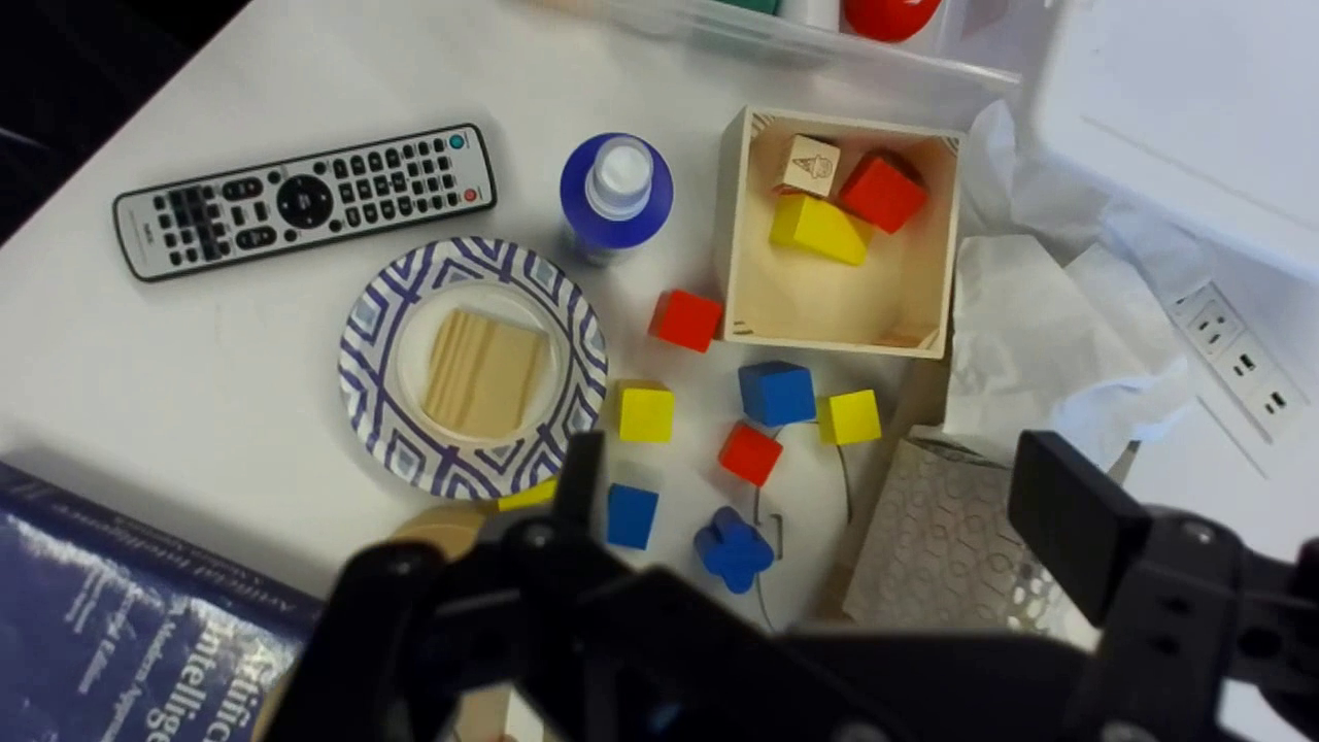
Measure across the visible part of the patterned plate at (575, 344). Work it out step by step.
True size ≈ 15.0 cm
Edges: (390, 470), (553, 263)
Apparent size = √((553 - 390)² + (470 - 263)²) = 263 px
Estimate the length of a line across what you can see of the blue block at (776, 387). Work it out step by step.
True size ≈ 3.9 cm
Edges: (772, 362), (783, 425)
Apparent size = √((783 - 772)² + (425 - 362)²) = 64 px
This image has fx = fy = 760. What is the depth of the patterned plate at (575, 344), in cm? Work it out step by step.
Depth = focal length × true size / apparent size = 760 × 15.0 / 263 = 43.3 cm
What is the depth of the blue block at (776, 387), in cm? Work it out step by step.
Depth = focal length × true size / apparent size = 760 × 3.9 / 64 = 46.3 cm
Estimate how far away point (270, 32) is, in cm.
43.0
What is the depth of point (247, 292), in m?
0.444
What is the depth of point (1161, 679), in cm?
7.8
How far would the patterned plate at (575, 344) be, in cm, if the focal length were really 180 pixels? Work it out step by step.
Depth = focal length × true size / apparent size = 180 × 15.0 / 263 = 10.3 cm
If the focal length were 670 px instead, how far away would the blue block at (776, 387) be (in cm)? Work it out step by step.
Depth = focal length × true size / apparent size = 670 × 3.9 / 64 = 40.8 cm
